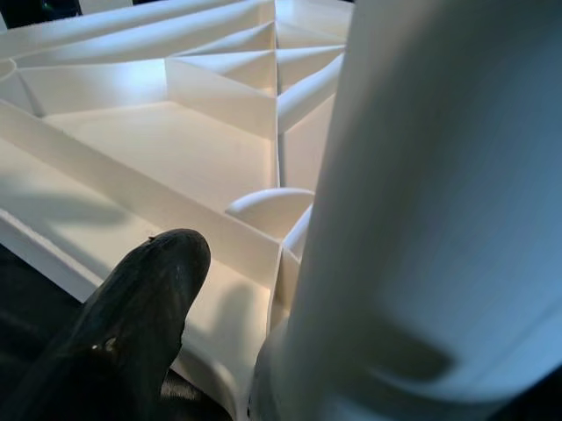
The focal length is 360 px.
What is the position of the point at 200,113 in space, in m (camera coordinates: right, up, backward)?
(-0.057, 0.063, -0.251)

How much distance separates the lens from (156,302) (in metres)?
0.068

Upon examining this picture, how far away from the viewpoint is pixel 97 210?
17.1 cm

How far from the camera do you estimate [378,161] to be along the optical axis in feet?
0.165

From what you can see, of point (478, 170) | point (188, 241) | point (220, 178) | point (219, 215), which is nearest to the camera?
point (478, 170)

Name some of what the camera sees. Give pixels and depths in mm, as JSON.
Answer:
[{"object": "leg", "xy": [439, 218], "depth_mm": 52}]

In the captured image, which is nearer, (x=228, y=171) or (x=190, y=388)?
(x=190, y=388)

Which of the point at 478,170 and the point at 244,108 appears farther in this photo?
the point at 244,108

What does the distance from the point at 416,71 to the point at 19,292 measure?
161 mm

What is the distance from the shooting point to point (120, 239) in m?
0.155

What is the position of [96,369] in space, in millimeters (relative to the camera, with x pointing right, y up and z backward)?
(-28, -26, -54)

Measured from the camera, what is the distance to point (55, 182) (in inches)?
7.26

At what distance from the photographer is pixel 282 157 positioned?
20.8 cm

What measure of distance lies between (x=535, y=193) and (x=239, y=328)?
0.098 m

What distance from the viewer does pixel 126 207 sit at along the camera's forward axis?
17.0cm

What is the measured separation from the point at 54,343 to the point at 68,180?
15.4cm

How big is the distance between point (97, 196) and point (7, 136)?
0.077 metres

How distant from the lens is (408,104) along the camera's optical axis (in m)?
0.049
